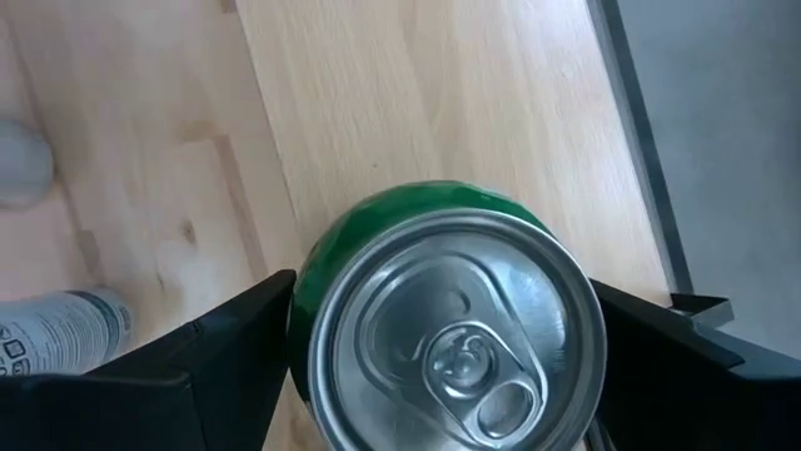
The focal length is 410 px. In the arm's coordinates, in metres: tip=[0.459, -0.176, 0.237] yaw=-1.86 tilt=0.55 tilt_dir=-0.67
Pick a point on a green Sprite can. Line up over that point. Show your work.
Green Sprite can: pixel (451, 331)
Going straight down, the gripper lands at: (437, 289)
Gap right in the picture ≈ -0.009 m, after correcting for the viewing angle (in raw pixels, the point is right of the landing spot)
Gap up in the picture ≈ -0.007 m
Picture right, in the arm's axes = (cos(yaw), sin(yaw)) = (cos(-1.86), sin(-1.86)) = (-0.285, -0.958)
Picture up, in the arm's axes = (-sin(yaw), cos(yaw)) = (0.958, -0.285)
Move = gap right · picture right + gap up · picture up = -0.009 · (-0.285, -0.958) + (-0.007) · (0.958, -0.285) = (-0.004, 0.011) m
Target = tip + move = (0.459, -0.176) + (-0.004, 0.011) = (0.455, -0.165) m
Length of the move = √((-0.004)² + 0.011²) = 0.012 m
Lined up before the move (within 0.02 m)? 0.012 < 0.02, so yes
